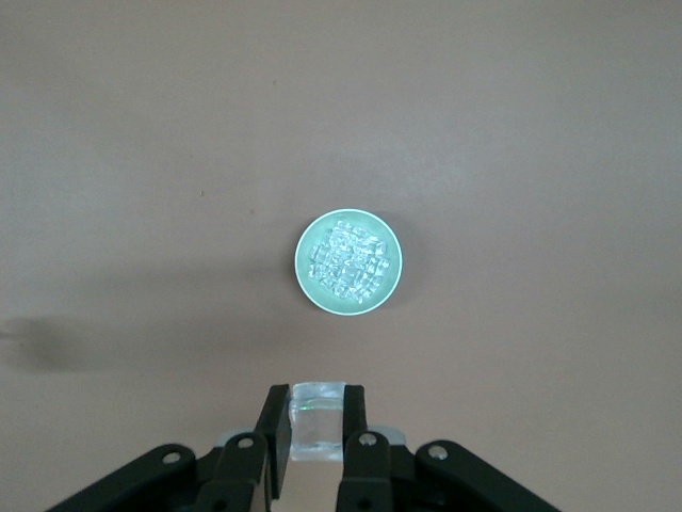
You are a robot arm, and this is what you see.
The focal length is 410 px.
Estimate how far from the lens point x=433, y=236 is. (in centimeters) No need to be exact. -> 57 centimeters
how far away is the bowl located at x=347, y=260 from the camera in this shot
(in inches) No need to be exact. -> 22 inches
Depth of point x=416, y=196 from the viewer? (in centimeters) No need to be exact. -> 56 centimeters
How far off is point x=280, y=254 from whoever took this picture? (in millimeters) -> 570 millimeters
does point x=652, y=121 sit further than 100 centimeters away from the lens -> no
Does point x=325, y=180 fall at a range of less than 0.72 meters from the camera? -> yes
